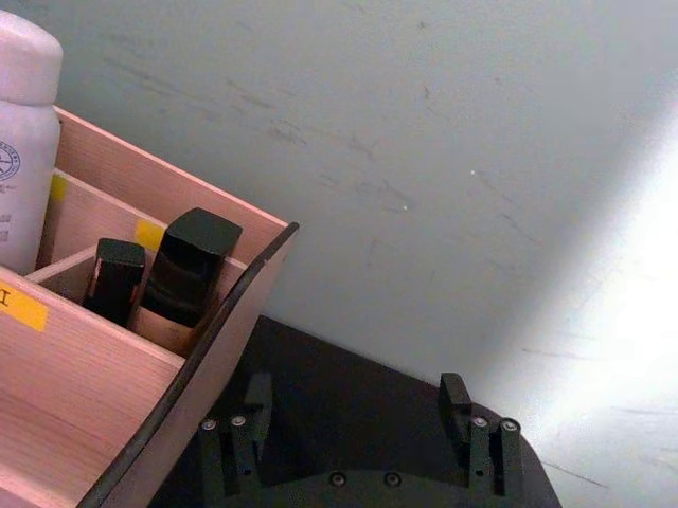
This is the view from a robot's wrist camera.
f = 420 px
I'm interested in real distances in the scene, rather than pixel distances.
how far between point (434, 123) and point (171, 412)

28.1 centimeters

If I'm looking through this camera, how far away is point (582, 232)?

36.7 centimeters

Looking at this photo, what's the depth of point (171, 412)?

15.9 centimeters

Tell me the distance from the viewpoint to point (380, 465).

32.6 centimeters

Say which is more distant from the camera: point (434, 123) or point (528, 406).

point (528, 406)

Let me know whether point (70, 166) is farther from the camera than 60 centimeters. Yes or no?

no

